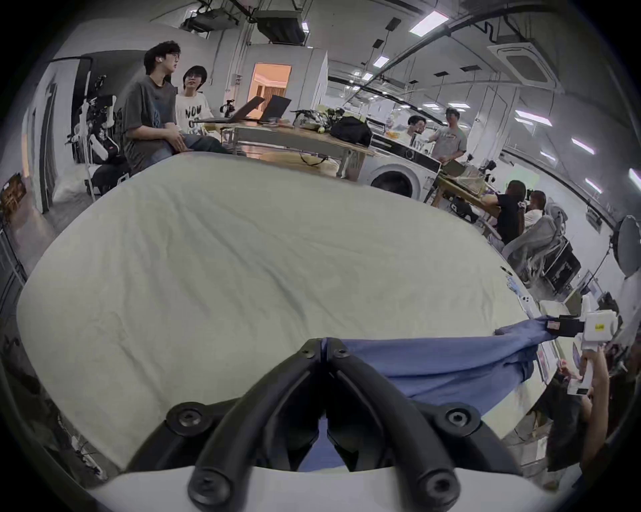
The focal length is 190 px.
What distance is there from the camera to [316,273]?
35.9 centimetres

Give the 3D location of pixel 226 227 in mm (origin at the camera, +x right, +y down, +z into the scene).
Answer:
(-210, -66, 387)

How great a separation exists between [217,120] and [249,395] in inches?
46.66

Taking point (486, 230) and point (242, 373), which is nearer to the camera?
point (242, 373)

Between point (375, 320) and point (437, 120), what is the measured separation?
362.64 inches

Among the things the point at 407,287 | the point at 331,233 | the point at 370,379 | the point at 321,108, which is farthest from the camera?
the point at 321,108

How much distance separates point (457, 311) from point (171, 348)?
0.57 metres

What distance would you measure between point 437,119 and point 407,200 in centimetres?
834.7

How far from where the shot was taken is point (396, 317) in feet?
1.07

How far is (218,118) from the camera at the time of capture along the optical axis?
31.28 inches

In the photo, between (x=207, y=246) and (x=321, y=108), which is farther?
(x=321, y=108)

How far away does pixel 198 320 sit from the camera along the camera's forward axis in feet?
0.74

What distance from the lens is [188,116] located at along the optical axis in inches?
41.27

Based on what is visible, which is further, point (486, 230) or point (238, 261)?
point (486, 230)

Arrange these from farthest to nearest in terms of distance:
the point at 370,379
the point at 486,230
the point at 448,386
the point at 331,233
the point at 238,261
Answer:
the point at 486,230
the point at 331,233
the point at 238,261
the point at 448,386
the point at 370,379

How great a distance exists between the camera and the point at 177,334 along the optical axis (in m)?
0.20

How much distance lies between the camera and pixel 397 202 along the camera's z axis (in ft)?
2.87

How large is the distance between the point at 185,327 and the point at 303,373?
229 mm

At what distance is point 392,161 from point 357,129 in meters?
0.34

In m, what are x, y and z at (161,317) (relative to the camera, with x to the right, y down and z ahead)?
(-0.232, 0.089, 0.205)

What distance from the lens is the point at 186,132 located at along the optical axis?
110.4cm

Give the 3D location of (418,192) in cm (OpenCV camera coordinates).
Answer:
(76.1, -50.1, 130.2)

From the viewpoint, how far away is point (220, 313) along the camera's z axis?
24.5 cm
